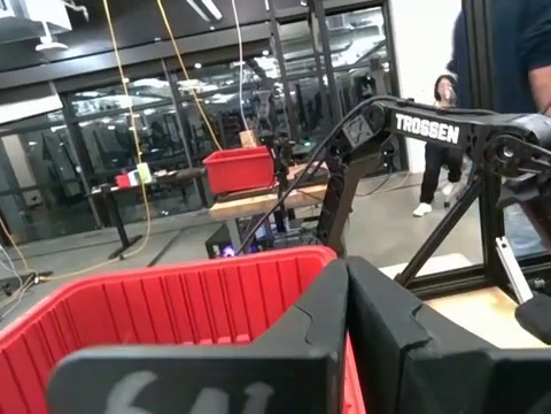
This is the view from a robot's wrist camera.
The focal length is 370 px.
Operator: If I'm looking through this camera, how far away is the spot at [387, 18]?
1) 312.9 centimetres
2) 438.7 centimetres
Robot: 2)
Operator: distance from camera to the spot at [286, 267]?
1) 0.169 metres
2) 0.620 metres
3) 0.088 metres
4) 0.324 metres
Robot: 2)
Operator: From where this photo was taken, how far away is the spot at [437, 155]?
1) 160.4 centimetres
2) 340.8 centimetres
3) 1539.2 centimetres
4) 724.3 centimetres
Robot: 2)
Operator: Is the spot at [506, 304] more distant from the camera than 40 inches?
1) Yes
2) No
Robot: 2)
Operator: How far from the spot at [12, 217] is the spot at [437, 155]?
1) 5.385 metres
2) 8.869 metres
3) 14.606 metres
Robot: 1)
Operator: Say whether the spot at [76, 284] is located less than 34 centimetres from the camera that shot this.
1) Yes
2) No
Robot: 2)
